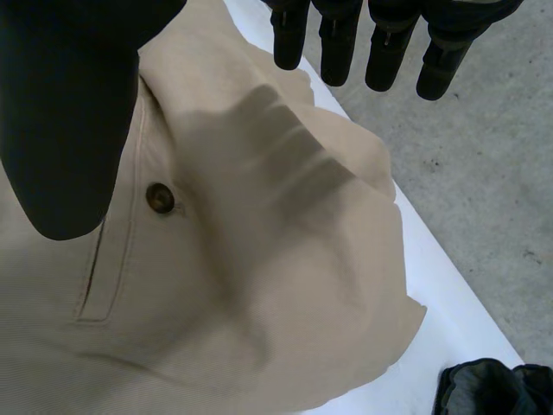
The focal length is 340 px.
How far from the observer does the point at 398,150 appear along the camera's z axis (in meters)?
0.639

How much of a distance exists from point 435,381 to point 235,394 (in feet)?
0.817

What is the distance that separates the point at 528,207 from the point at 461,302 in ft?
0.611

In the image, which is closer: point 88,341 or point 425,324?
point 88,341

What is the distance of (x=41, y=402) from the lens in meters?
0.128

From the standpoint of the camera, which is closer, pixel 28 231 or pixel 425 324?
pixel 28 231

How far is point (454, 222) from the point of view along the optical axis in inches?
23.52

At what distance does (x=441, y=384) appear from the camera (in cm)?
32.1

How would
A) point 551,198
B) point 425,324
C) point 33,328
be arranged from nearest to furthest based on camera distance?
1. point 33,328
2. point 425,324
3. point 551,198

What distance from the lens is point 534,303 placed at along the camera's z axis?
0.543m

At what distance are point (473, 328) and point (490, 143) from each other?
294 millimetres

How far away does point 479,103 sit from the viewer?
1.821 ft

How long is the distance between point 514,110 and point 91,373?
0.637 m

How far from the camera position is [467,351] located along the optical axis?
1.379 feet

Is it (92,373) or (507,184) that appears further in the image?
(507,184)

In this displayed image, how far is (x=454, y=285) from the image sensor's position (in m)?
0.540

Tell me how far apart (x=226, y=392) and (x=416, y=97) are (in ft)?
1.961

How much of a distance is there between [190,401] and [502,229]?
0.579m

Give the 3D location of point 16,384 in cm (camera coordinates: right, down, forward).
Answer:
(-9.6, 6.7, 12.6)

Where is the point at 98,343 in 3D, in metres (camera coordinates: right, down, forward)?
(-0.077, 0.061, 0.148)

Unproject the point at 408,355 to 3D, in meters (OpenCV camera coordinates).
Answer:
(0.127, 0.142, 0.318)

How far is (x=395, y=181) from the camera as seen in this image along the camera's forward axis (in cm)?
64.8

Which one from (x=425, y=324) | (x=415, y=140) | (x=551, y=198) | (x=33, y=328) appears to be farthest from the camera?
(x=415, y=140)
